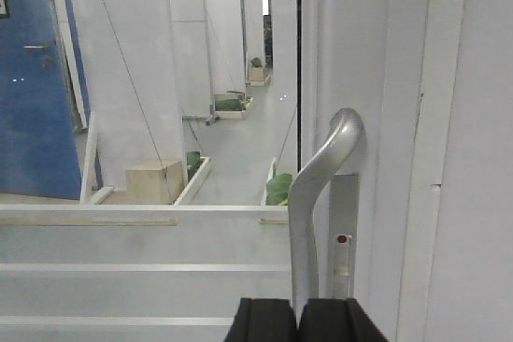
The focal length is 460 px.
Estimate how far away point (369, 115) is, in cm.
40.8
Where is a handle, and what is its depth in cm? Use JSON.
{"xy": [303, 211], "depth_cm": 37.4}
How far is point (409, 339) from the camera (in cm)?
52.5
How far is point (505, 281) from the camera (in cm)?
47.6
